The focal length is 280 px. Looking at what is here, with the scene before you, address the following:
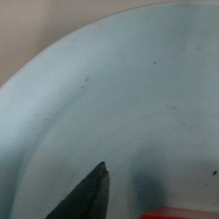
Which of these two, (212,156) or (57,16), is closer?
(212,156)

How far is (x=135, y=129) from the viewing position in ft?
0.375

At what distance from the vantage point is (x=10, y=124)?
11.8 centimetres

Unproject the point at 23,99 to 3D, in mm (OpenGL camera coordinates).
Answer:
(-33, 4, -115)

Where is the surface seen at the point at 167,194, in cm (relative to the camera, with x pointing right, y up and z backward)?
(2.2, -3.3, -10.5)

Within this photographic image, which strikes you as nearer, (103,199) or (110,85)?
(103,199)

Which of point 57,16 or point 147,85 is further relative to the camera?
point 57,16

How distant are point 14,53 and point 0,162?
0.060 meters

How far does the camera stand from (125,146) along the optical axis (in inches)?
4.48

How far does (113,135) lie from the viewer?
0.117 meters

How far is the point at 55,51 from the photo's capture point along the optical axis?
11.8 centimetres

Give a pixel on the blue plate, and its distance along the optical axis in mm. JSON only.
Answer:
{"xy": [136, 75], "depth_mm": 118}

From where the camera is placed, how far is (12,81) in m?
0.118

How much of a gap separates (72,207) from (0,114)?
0.189 ft

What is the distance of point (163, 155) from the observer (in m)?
0.109

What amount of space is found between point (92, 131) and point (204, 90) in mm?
51

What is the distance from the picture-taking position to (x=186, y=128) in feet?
0.354

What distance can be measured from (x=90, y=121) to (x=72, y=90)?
15 mm
